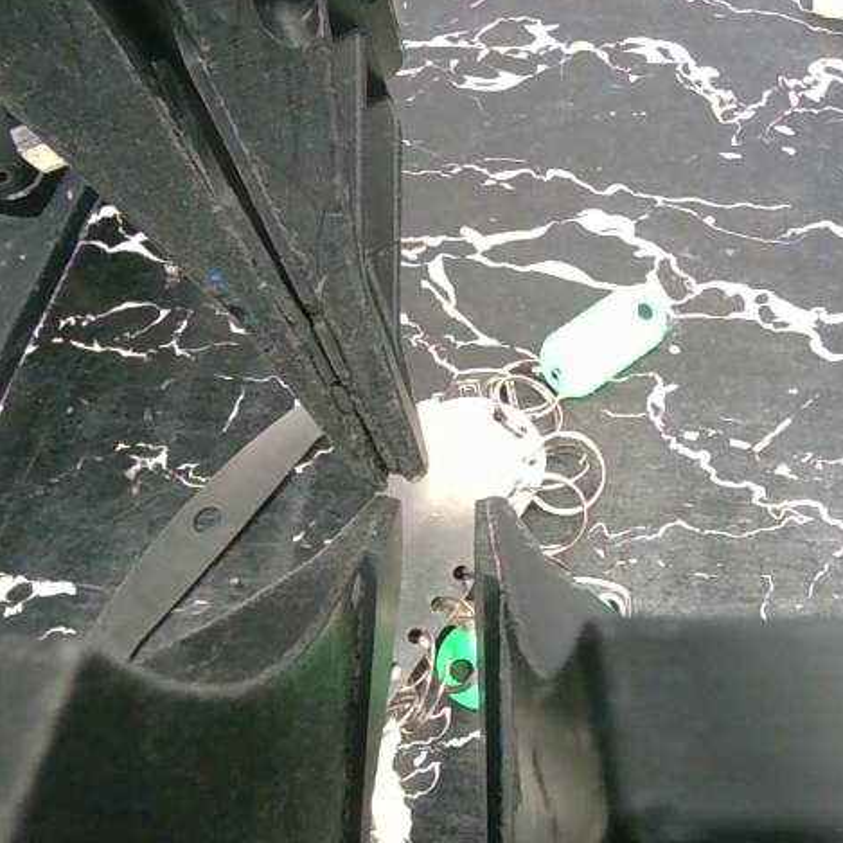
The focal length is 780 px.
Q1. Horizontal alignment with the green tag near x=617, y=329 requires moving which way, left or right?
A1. right

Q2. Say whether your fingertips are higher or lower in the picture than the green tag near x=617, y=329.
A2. lower

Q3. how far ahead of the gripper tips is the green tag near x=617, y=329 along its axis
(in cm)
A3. 9.9 centimetres

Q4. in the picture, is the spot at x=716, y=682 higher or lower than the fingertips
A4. lower

